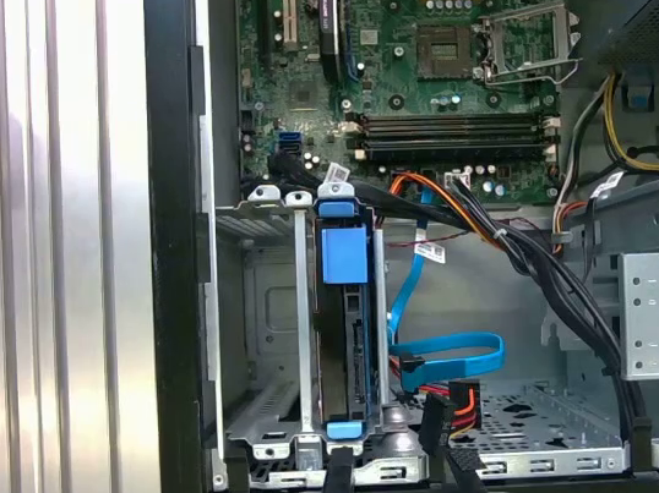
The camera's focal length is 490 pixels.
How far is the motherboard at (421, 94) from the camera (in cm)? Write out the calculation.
Actual size ~ 24.4 cm
Edge pixels: (240, 94), (557, 94)
Size in the image = 557 - 240 = 317 px
Distance = focal length * actual size / size in the image = 490 * 24.4 / 317 = 37.7 cm
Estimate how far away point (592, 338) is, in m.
0.265
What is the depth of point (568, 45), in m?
0.349
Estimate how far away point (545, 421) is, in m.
0.307
